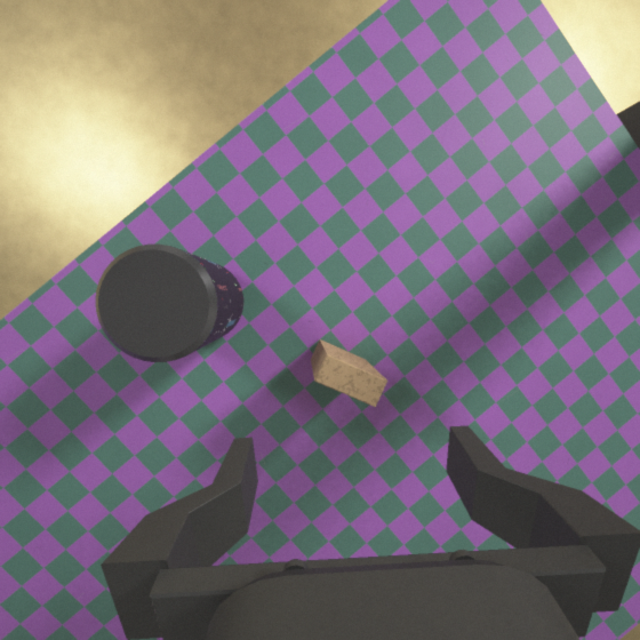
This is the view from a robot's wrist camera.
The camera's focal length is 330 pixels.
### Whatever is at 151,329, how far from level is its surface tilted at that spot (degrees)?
0 degrees

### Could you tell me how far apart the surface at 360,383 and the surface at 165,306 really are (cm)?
14 centimetres

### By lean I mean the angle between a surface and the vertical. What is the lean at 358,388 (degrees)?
90 degrees

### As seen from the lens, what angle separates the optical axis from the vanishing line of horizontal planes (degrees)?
84 degrees

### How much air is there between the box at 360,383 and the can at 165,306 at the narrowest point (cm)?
8 centimetres

